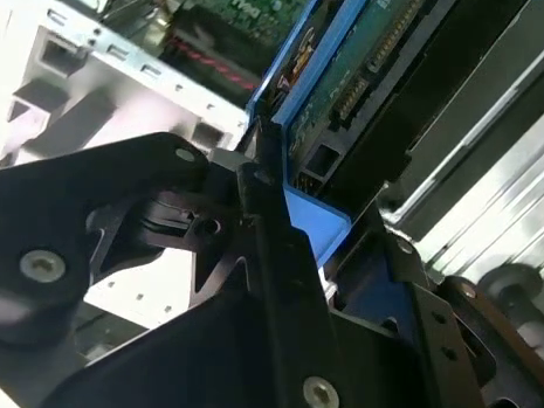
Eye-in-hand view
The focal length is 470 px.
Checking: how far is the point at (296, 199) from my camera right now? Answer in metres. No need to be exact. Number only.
0.12
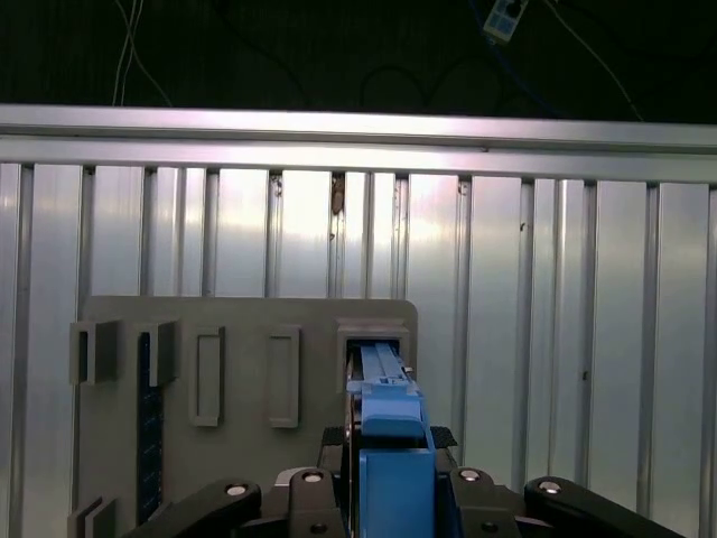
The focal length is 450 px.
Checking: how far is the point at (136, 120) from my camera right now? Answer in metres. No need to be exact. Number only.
0.28
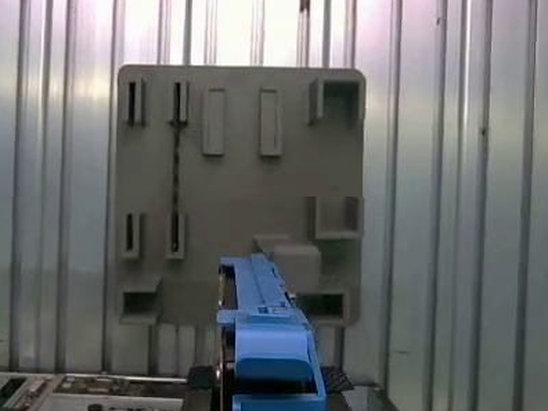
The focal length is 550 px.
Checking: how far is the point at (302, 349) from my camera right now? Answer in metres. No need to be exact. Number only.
0.13
